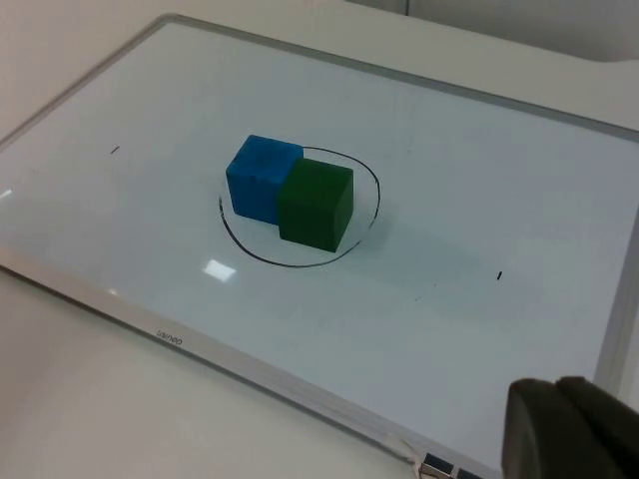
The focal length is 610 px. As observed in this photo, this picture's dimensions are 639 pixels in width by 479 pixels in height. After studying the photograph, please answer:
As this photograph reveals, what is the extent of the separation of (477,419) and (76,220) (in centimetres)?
37.2

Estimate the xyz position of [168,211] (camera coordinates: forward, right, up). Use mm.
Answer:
(540, -133, 41)

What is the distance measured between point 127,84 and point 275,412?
43.3 centimetres

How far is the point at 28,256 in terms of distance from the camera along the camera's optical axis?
0.512 metres

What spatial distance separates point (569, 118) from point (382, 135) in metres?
0.183

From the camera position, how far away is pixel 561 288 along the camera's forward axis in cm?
46.6

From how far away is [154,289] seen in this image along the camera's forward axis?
482 mm

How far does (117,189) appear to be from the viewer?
562 millimetres

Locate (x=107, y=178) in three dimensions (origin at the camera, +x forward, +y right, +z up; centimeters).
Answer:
(57.3, -19.8, 7.4)

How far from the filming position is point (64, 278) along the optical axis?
49.5cm

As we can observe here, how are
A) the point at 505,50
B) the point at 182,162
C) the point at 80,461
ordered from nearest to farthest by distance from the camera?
the point at 80,461 → the point at 182,162 → the point at 505,50

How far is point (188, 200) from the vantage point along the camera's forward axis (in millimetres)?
548

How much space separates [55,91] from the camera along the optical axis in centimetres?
67.2

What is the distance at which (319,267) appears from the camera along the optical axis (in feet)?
1.605

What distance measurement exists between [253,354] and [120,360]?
3.80 inches

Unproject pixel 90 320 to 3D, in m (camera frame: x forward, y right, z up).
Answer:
(0.468, -0.174, -0.049)

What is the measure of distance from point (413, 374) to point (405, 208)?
164mm

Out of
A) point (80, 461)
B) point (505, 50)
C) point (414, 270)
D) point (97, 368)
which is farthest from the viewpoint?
point (505, 50)

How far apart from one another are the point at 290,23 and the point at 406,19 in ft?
0.465

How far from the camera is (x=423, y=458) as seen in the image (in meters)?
0.379

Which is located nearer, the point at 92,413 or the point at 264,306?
the point at 92,413

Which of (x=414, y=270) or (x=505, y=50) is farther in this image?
(x=505, y=50)

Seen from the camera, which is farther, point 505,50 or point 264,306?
point 505,50
